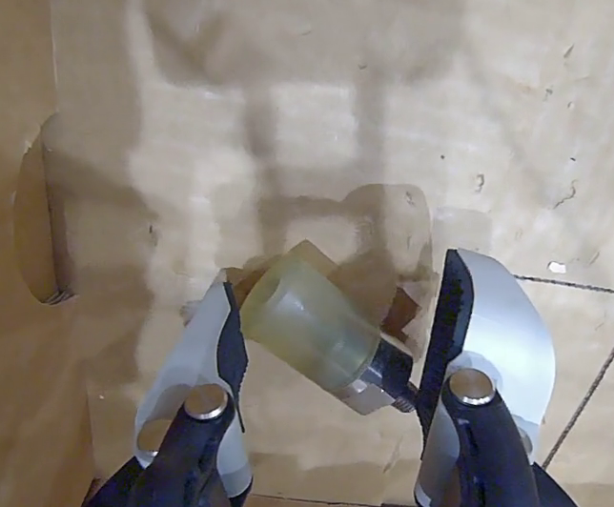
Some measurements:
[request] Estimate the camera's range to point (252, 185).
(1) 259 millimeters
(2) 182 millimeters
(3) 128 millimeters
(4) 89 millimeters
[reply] 3
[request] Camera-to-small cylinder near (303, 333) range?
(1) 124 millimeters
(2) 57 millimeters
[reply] 1
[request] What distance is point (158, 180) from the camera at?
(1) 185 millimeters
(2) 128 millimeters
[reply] 2
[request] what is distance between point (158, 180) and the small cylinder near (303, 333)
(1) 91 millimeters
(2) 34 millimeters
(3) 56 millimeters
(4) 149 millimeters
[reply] 3
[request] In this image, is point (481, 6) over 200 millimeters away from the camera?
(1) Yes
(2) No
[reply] 2
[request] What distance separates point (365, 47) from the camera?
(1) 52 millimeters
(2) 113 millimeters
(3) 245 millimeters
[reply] 2
